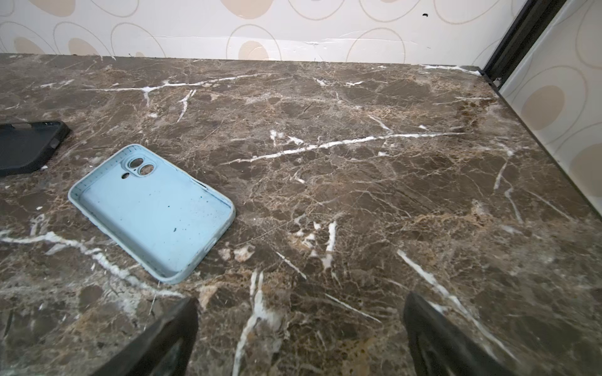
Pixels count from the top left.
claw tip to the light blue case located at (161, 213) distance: 15.5 cm.
